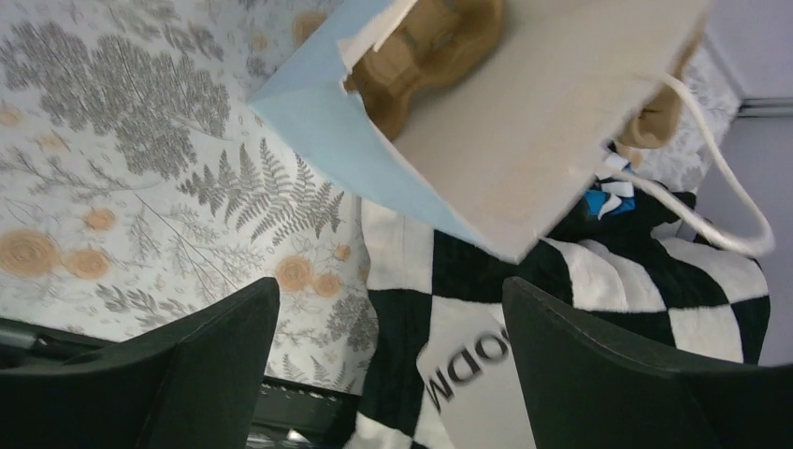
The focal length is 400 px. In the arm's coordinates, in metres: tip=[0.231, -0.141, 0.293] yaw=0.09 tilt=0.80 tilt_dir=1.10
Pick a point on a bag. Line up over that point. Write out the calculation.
Bag: at (485, 167)
Going straight down, the gripper lands at: (257, 193)
Offset right in the picture ≈ 0.116 m
Offset up in the picture ≈ 0.032 m
Picture right, in the arm's axes = (cos(yaw), sin(yaw)) = (cos(0.09), sin(0.09)) = (0.996, 0.090)
Picture up, in the arm's axes = (-sin(yaw), cos(yaw)) = (-0.090, 0.996)
Move = offset right × picture right + offset up × picture up = 0.116 × (0.996, 0.090) + 0.032 × (-0.090, 0.996) = (0.113, 0.042) m
Target = tip + move = (0.231, -0.141) + (0.113, 0.042) = (0.344, -0.099) m
Length of the move = √(0.113² + 0.042²) = 0.121 m
Lined up before moving (within 0.02 m)? 0.121 ≥ 0.02, so no
